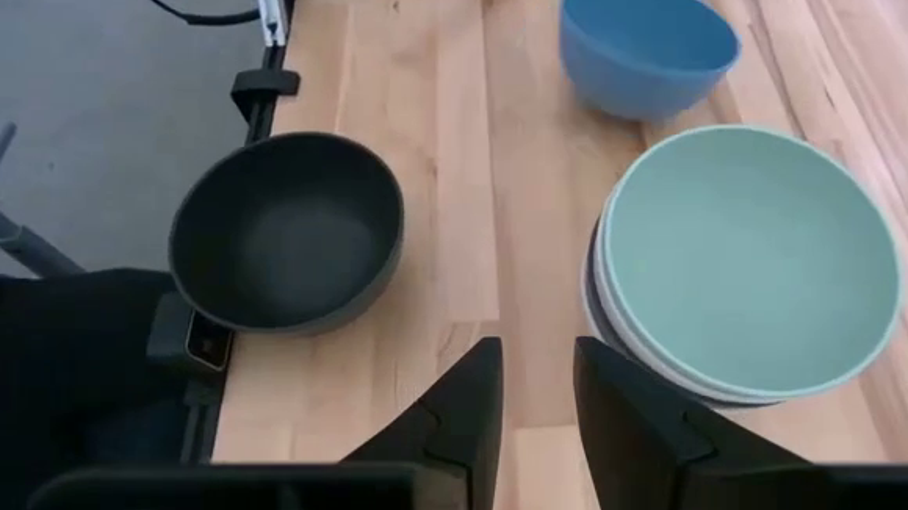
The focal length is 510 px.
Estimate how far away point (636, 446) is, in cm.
7.4
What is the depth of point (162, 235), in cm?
129.1
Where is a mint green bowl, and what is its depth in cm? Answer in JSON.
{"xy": [752, 258], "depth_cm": 30.1}
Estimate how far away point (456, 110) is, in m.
0.46
